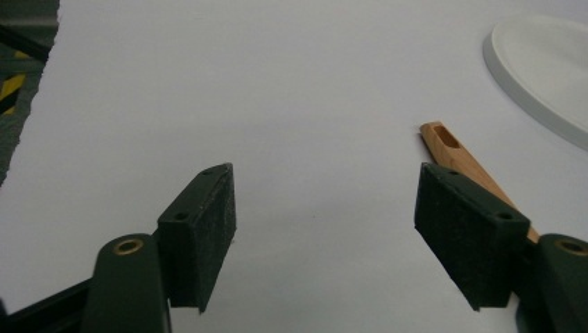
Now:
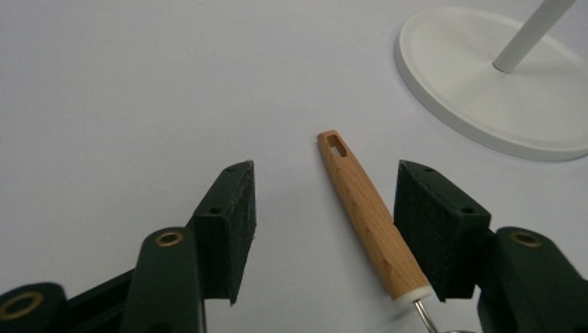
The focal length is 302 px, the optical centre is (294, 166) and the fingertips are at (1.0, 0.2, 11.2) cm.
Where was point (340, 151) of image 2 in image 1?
[447, 143]
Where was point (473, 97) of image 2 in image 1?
[577, 103]
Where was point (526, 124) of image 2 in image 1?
out of view
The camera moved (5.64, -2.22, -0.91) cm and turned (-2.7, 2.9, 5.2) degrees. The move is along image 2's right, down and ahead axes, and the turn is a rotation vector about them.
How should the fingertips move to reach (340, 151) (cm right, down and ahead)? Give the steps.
Match in image 1: (447, 143)
Lens distortion: small
With the camera's turn undone = (447, 143) rotated by (2.7, -2.9, -5.2) degrees = (426, 116)
Parallax in x = 426 - 340 = 86 px
Pixels from centre = 426 - 294 = 132 px
Depth = (focal length · move right - pixels from centre · move ahead) / parallax = (302 · 5.64 - 132 · (-0.91)) / 86 = (1703.28 - (-120.12)) / 86 = 1823.4 / 86 = 21.2 cm
Right of the camera = (x - centre x) · depth / focal length = (340 - 294) · 21.2 / 302 = 3.2 cm
Down from the camera = (y - centre y) · depth / focal length = (151 - 166) · 21.2 / 302 = -1.1 cm
From the fingertips = (right, down, depth) - fingertips = (3.2, -1.1, 21.2) - (1.0, 0.2, 11.2) = (2.2, -1.3, 10.0) cm
Would the fingertips close on that exact spot? no
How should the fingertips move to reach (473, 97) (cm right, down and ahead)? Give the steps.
Match in image 1: (577, 103)
Lens distortion: small
With the camera's turn undone = (577, 103) rotated by (2.7, -2.9, -5.2) degrees = (546, 67)
Parallax in x = 546 - 473 = 73 px
Pixels from centre = 546 - 294 = 252 px
Depth = (focal length · move right - pixels from centre · move ahead) / parallax = (302 · 5.64 - 252 · (-0.91)) / 73 = (1703.28 - (-229.32)) / 73 = 1932.6 / 73 = 26.5 cm
Right of the camera ≈ 15.9 cm
Down from the camera ≈ -6.1 cm
From the fingertips = (right, down, depth) - fingertips = (15.9, -6.1, 26.5) - (1.0, 0.2, 11.2) = (14.9, -6.3, 15.3) cm
Would the fingertips close on that exact spot? no
